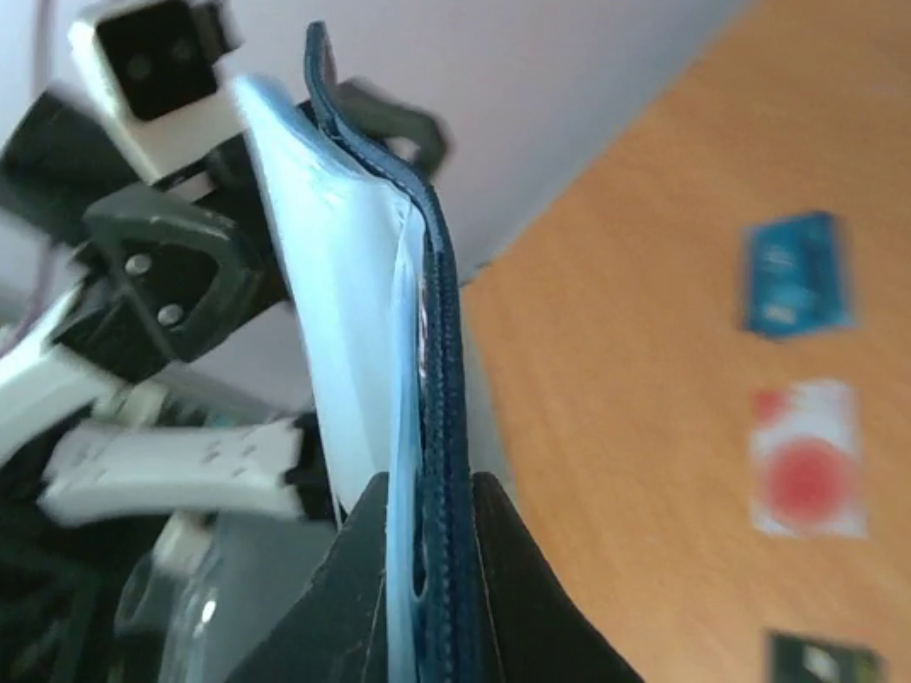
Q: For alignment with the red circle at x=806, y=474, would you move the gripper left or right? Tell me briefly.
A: Right, that's it.
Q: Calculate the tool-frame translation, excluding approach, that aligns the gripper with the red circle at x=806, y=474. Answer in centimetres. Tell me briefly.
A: You'd move 20.5 cm to the right and 18.9 cm down.
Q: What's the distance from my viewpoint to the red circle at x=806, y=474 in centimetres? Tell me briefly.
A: 36.5 cm, roughly.
